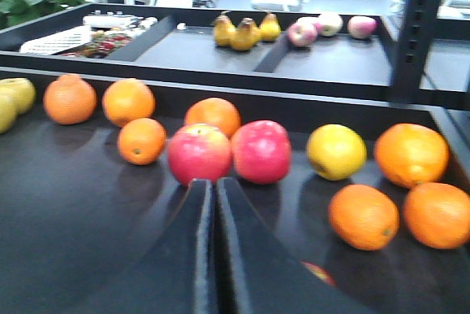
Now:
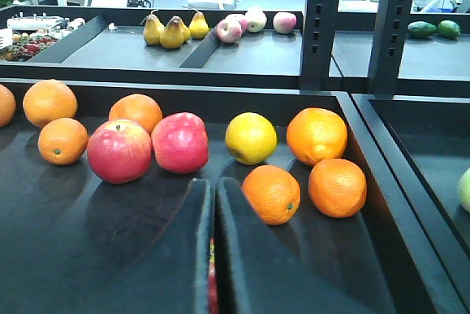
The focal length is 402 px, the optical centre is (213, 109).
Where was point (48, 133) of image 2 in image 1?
[129, 133]
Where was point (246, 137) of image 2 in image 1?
[332, 150]
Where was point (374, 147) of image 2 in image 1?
out of view
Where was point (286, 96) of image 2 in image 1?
[373, 108]
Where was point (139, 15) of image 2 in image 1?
[209, 15]
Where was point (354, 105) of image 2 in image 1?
[452, 122]
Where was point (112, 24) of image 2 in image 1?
[182, 24]
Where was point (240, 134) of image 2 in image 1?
[325, 147]
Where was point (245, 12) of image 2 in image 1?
[318, 15]
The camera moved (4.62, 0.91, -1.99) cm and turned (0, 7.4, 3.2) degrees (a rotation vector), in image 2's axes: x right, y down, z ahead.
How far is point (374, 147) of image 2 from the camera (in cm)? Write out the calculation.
In image 1: out of view, so can't triangulate
Estimated depth ≈ 57.8 cm
